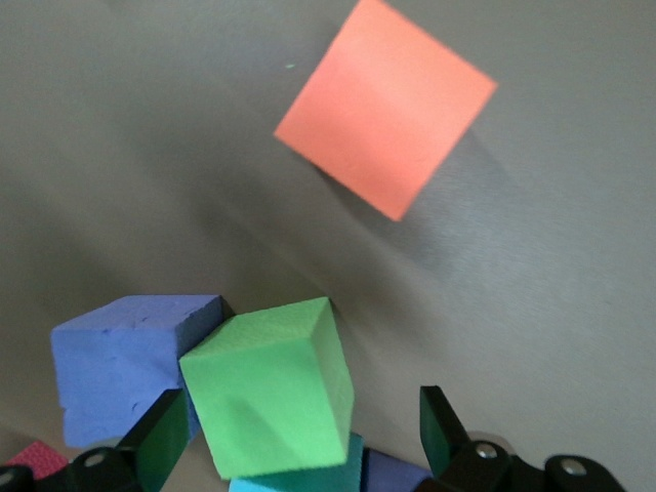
In which direction and by how much should the end effector translate sideways to align with the green block at (268, 379)?
Left: 1.5cm.
In the gripper's own frame, what is the left/right and up/down move toward the orange block at (391, 99)?
Right: 3.3cm and up: 11.5cm.
Compute the lateral displacement of the purple block at (117, 354) from the center of the fingertips.
Left: 8.5cm.
How far does the hand need to go straight ahead to be even with the purple block at (117, 354)?
Roughly 1.5cm.
Gripper-frame vertical error to the green block at (268, 379)?
Up: 0.5cm.
Camera distance of the green block at (268, 379)?
Roughly 16.5cm.
